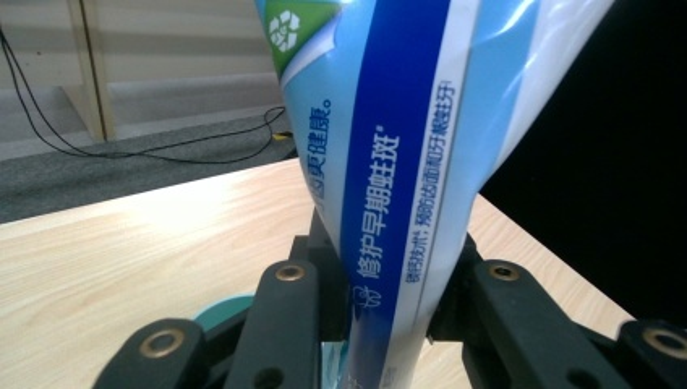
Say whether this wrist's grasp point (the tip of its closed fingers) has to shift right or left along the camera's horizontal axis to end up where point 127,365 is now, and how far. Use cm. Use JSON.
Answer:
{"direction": "left", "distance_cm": 4.2}

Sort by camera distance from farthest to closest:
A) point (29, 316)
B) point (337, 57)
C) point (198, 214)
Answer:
point (198, 214) → point (29, 316) → point (337, 57)

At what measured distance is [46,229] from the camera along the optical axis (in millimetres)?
324

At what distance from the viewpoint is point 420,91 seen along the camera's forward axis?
0.182ft

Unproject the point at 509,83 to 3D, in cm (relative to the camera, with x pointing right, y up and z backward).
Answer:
(2.6, 1.7, -5.4)

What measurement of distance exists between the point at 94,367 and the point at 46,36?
1225 millimetres

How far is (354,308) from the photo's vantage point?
0.256ft

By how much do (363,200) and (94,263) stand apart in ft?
1.125

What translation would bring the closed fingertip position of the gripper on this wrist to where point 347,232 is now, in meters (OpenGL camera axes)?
(-0.009, 0.000, 0.044)

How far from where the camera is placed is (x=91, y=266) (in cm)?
31.1

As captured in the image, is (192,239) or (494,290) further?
(192,239)

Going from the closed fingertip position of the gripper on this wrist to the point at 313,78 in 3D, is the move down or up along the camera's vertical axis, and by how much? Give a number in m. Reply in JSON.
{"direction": "up", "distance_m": 0.027}

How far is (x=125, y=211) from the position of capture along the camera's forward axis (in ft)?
1.197

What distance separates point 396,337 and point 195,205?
36.8 cm

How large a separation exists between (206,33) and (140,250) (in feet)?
4.300

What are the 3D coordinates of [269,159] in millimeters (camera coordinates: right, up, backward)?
(-342, 162, -1626)

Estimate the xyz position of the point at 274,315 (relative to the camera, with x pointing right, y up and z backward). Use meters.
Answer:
(-0.012, -0.021, -0.061)

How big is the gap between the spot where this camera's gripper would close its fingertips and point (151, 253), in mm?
302

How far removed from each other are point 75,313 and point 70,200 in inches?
42.67

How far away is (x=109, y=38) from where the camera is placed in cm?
116.7

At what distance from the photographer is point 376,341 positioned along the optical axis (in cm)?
8.0

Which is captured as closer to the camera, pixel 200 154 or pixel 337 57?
pixel 337 57

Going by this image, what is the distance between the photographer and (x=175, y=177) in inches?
52.79

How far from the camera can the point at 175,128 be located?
1564 millimetres

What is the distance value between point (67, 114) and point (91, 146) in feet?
0.737

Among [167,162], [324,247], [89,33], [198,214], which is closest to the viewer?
[324,247]

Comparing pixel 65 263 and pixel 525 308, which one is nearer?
pixel 525 308
